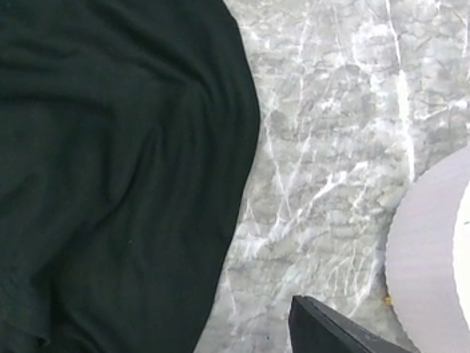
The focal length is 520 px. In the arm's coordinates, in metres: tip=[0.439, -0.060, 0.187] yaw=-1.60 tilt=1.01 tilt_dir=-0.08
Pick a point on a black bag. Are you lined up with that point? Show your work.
Black bag: pixel (7, 119)
Going straight down, the gripper lands at: (136, 306)
Gap right in the image ≈ -0.072 m
Gap up in the image ≈ 0.099 m
Image right, in the arm's axes = (cos(yaw), sin(yaw)) = (cos(-1.60), sin(-1.60)) = (-0.029, -1.000)
Image up, in the arm's axes = (-sin(yaw), cos(yaw)) = (1.000, -0.029)
Move = gap right × image right + gap up × image up = -0.072 × (-0.029, -1.000) + 0.099 × (1.000, -0.029) = (0.101, 0.069) m
Goal = tip + move = (0.439, -0.060) + (0.101, 0.069) = (0.540, 0.009) m
Distance to move = √(0.101² + 0.069²) = 0.122 m
Lined up (within 0.02 m)? 0.122 ≥ 0.02, so no
